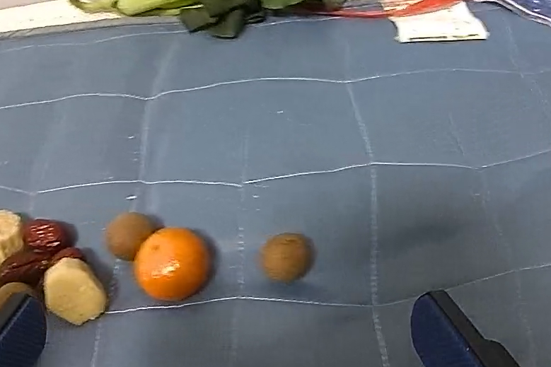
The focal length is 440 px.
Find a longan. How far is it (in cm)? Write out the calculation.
Pixel: (129, 235)
Edges: (111, 254), (142, 214)
Span in the image = sqrt((142 - 111)^2 + (254 - 214)^2) = 51 px
Physical span: about 2.5 cm
Depth = focal length * physical span / span in the image = 440 * 2.5 / 51 = 21.6 cm
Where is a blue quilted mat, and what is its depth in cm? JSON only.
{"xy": [462, 200], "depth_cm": 20.1}
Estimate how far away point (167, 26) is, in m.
0.329
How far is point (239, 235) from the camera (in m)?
0.213
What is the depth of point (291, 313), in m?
0.183
